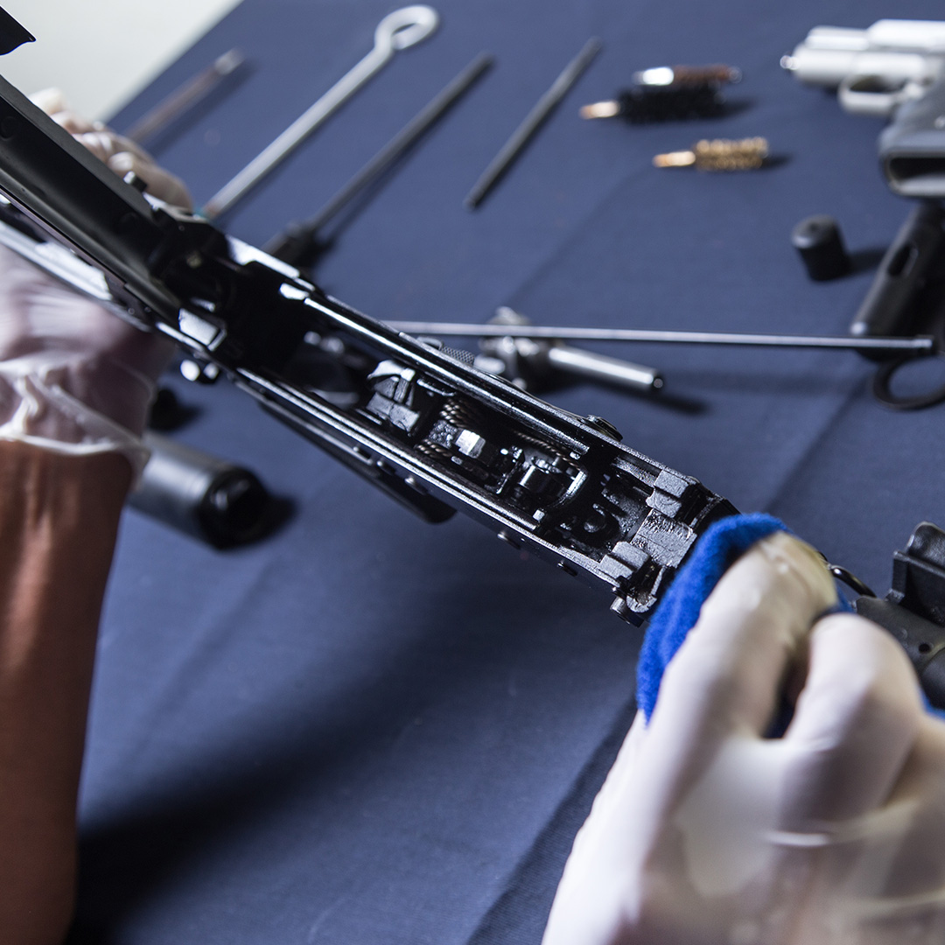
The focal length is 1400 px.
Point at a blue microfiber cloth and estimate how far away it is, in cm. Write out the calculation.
Location: (694, 597)
Edges: (637, 704), (756, 513)
Size in pixels = √((756 - 637)² + (704 - 513)²) = 225 px
Actual size ≈ 8.2 cm
Distance = focal length × actual size / size in pixels = 1400 × 8.2 / 225 = 51.0 cm
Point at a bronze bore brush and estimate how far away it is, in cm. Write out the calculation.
Location: (718, 155)
Edges: (653, 161), (767, 151)
Size in pixels = √((767 - 653)² + (161 - 151)²) = 114 px
Actual size ≈ 6.8 cm
Distance = focal length × actual size / size in pixels = 1400 × 6.8 / 114 = 83.5 cm
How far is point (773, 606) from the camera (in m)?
0.49
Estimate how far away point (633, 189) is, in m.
0.86
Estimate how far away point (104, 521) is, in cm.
70.3
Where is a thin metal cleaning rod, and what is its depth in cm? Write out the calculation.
Location: (651, 337)
Edges: (390, 325), (934, 344)
Size in pixels = √((934 - 390)² + (344 - 325)²) = 544 px
Actual size ≈ 28.8 cm
Distance = focal length × actual size / size in pixels = 1400 × 28.8 / 544 = 74.1 cm
